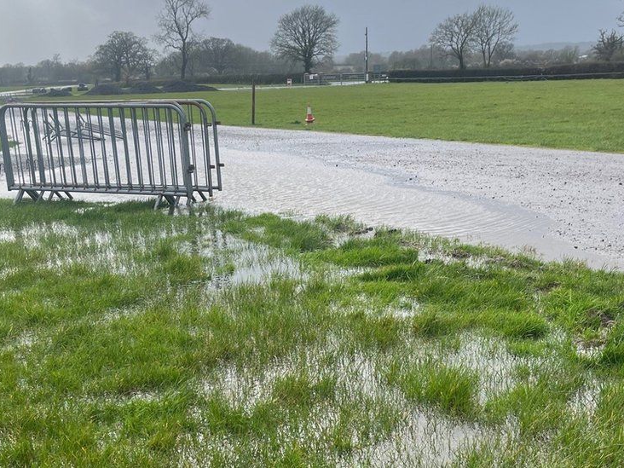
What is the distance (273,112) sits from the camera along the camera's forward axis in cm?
2980

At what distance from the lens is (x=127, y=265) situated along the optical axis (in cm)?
585

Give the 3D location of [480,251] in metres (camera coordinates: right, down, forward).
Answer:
(1.80, 0.19, 6.13)

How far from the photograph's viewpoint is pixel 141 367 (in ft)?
11.9

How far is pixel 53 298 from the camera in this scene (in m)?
4.90

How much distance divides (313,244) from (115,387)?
3.52 meters

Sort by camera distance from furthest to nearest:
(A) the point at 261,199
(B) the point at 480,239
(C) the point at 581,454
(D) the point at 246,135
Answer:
1. (D) the point at 246,135
2. (A) the point at 261,199
3. (B) the point at 480,239
4. (C) the point at 581,454

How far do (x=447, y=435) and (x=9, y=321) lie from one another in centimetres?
336

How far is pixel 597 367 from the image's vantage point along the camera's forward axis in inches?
143

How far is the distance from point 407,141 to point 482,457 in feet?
47.4

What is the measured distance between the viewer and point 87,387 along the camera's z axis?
343 cm

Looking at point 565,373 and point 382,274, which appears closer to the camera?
point 565,373

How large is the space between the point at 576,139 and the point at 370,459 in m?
14.3

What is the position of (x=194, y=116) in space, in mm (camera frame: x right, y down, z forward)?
(-6208, -6227, 30088)

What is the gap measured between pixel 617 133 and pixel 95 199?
44.7ft

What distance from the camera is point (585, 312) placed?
4387 millimetres

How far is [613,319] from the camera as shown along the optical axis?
169 inches

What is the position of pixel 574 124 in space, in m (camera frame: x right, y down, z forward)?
(8.49, -3.56, 18.63)

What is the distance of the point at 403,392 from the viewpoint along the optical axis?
3.39 m

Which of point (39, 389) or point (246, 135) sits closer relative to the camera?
point (39, 389)

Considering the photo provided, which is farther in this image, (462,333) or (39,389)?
(462,333)

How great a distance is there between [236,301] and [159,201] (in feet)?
13.9

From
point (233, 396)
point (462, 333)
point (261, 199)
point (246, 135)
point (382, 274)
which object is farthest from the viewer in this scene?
point (246, 135)
